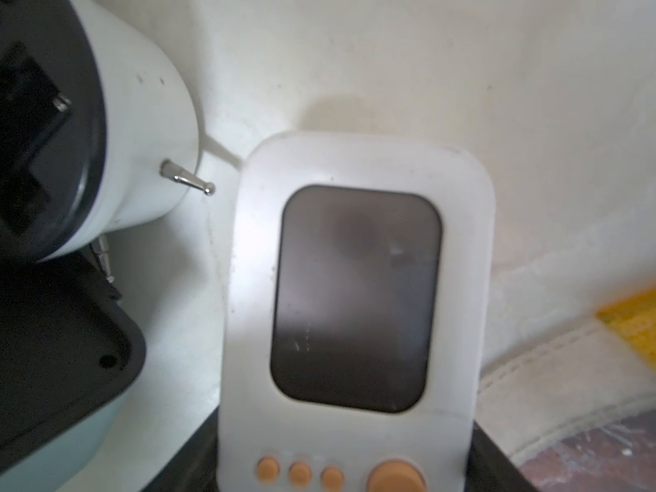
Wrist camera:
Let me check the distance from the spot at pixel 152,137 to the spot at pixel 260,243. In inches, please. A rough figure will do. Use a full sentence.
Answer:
The distance of the spot at pixel 152,137 from the spot at pixel 260,243 is about 2 inches.
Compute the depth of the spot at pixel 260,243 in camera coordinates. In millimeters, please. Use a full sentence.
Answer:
In camera coordinates, the spot at pixel 260,243 has a depth of 63 millimeters.
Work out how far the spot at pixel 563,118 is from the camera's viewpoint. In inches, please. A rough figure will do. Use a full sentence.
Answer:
Seen from the camera, the spot at pixel 563,118 lies at a depth of 3 inches.
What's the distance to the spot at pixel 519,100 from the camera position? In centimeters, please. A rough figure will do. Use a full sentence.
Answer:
The distance from the camera to the spot at pixel 519,100 is 8 centimeters.
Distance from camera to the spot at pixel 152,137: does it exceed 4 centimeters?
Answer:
Yes.
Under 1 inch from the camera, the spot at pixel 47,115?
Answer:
No.
